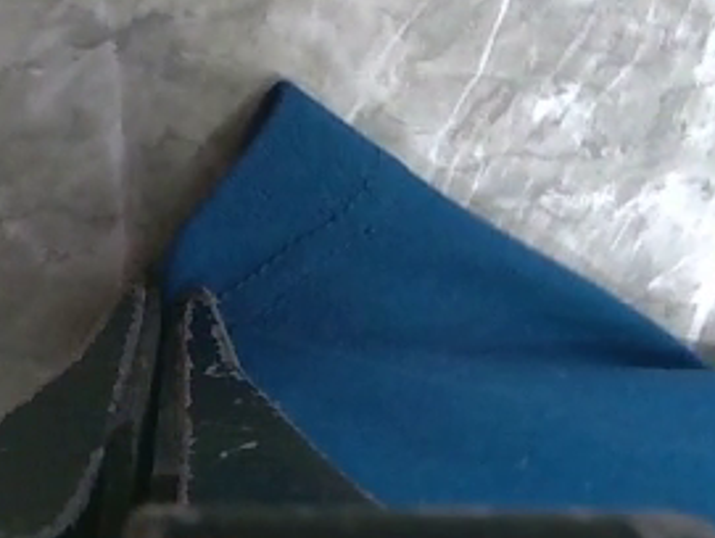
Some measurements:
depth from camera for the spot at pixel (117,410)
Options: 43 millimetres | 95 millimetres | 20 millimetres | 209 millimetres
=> 95 millimetres
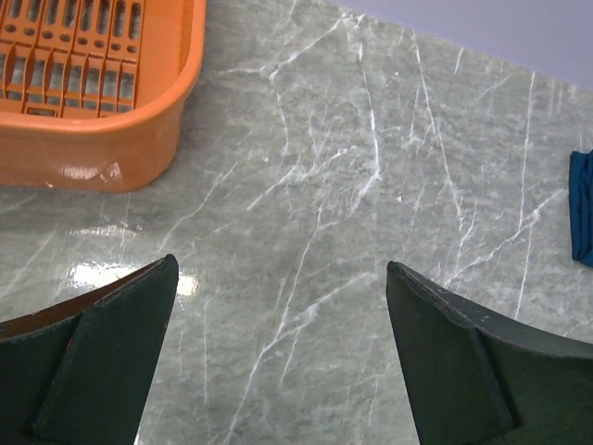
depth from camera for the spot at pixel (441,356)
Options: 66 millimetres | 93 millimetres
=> 93 millimetres
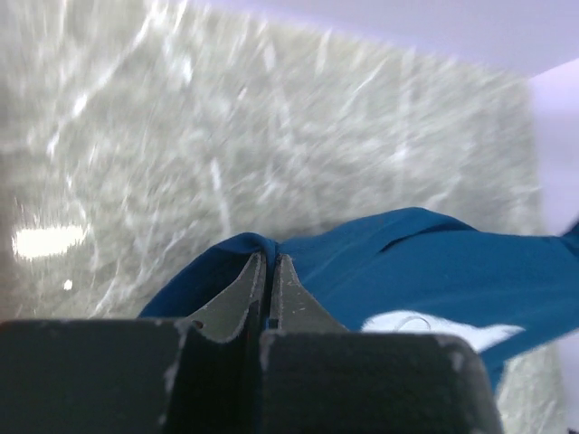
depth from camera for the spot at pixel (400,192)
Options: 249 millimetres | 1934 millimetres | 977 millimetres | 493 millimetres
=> 493 millimetres
